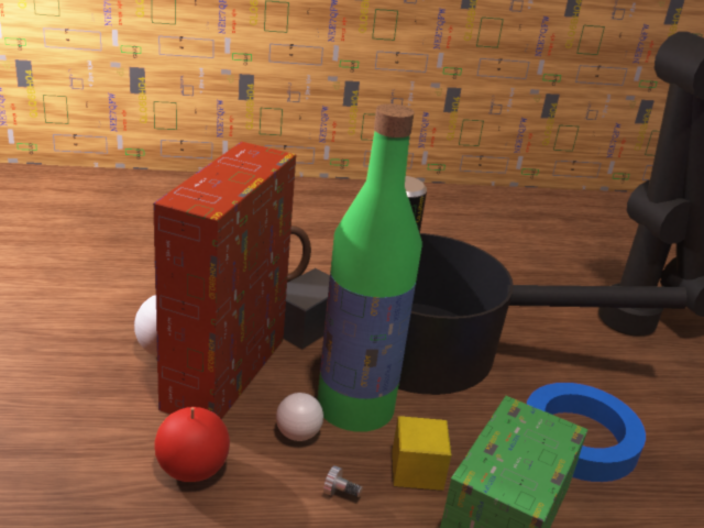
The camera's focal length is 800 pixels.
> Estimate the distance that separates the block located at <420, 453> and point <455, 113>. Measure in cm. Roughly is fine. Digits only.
68
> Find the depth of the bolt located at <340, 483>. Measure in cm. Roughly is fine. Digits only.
67
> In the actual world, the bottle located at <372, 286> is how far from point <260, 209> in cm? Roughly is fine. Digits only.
12
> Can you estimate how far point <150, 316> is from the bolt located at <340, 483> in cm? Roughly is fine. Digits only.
25
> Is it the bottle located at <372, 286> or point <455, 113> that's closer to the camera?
bottle located at <372, 286>
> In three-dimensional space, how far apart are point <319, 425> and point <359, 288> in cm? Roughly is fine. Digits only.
14
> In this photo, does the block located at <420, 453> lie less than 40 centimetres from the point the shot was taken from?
nope
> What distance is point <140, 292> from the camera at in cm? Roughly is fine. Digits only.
91
